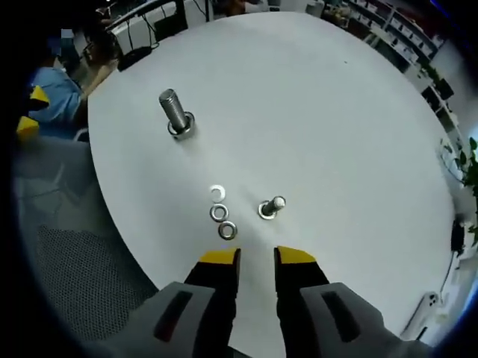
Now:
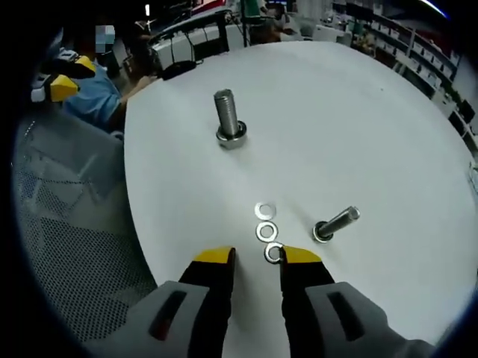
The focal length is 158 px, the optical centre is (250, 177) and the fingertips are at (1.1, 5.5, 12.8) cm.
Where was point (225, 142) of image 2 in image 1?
[176, 135]
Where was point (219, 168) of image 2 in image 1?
[174, 160]
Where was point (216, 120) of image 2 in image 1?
[166, 117]
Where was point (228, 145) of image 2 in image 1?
[180, 137]
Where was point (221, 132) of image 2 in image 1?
[172, 126]
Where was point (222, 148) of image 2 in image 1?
[175, 139]
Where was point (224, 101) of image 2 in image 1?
[169, 101]
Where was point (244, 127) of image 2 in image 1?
[192, 117]
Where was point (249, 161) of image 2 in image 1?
[199, 150]
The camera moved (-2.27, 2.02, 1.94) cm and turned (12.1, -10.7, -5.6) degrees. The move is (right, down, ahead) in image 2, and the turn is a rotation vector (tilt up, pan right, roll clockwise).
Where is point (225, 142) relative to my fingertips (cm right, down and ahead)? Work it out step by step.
Match in image 1: (176, 135)
Lens distortion: too large to triangulate
Estimated depth ≈ 17.3 cm
Right of the camera ≈ -2.9 cm
Down from the camera ≈ -3.9 cm
Offset = (right, down, depth) - fingertips = (-2.9, -3.9, 17.3) - (1.1, 5.5, 12.8) = (-4.0, -9.4, 4.5) cm
Between the fingers? no
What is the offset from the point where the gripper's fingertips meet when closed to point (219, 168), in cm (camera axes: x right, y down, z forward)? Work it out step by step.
Match in image 1: (174, 160)
Lens distortion: too large to triangulate
Estimated depth ≈ 17.0 cm
Right of the camera = (x - centre x) * depth / focal length = (219 - 250) * 17.0 / 158 = -3.3 cm
Down from the camera = (y - centre y) * depth / focal length = (168 - 177) * 17.0 / 158 = -1.0 cm
Offset = (right, down, depth) - fingertips = (-3.3, -1.0, 17.0) - (1.1, 5.5, 12.8) = (-4.4, -6.5, 4.2) cm
Between the fingers? no
